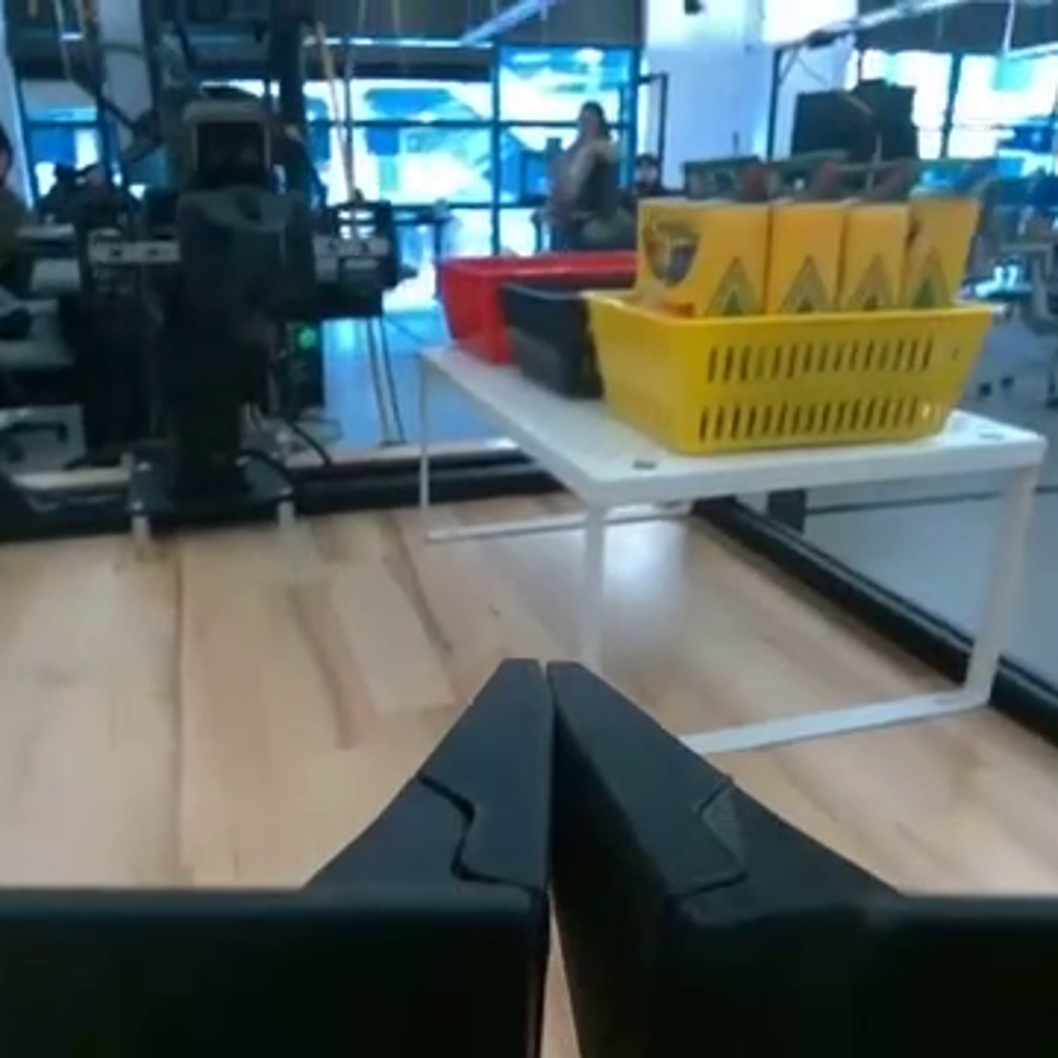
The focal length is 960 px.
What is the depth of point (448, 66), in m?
3.97
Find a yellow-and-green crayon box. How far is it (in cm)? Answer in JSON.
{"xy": [947, 216], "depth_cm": 40.4}
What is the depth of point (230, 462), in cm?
72.5
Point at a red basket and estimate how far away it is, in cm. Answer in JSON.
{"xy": [477, 277], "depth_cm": 59.1}
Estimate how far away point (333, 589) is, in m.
0.61
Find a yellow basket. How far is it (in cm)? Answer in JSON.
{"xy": [739, 383], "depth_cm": 38.0}
